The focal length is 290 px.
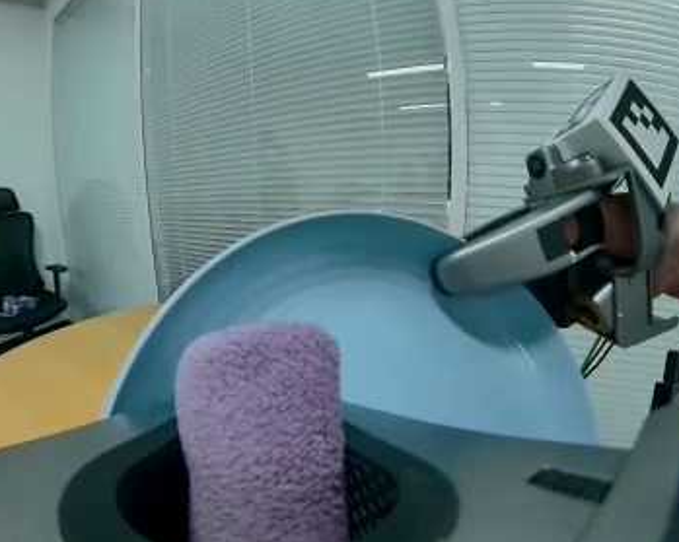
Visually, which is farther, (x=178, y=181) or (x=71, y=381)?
(x=178, y=181)

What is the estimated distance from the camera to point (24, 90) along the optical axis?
42.12 inches

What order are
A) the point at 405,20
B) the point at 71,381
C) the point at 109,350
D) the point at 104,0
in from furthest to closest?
the point at 104,0 → the point at 405,20 → the point at 109,350 → the point at 71,381

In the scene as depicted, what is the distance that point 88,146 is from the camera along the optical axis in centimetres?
110.8

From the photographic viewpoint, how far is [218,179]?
897 mm

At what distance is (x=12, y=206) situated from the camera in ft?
3.75

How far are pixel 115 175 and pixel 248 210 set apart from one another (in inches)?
31.89

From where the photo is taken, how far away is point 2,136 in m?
1.02

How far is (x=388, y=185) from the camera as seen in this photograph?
2.429ft

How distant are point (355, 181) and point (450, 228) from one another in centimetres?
26.1

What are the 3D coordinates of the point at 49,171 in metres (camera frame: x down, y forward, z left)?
(-0.712, 1.349, 2.000)

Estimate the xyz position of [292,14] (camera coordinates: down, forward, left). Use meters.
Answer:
(-0.731, 0.669, 0.085)

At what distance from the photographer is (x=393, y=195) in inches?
29.23

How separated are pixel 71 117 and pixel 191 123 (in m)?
1.12

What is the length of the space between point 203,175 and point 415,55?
749mm

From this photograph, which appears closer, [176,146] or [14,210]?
[176,146]

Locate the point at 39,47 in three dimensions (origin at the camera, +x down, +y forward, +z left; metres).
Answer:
(-1.703, 1.069, 2.071)

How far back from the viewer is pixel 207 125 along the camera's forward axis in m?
0.85

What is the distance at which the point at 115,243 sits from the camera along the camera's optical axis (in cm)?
119.6

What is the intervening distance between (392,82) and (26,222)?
2.31 metres

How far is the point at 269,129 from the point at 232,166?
0.18 meters

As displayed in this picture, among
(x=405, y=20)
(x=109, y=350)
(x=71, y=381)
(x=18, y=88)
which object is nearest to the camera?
(x=71, y=381)

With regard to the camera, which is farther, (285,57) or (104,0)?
(104,0)
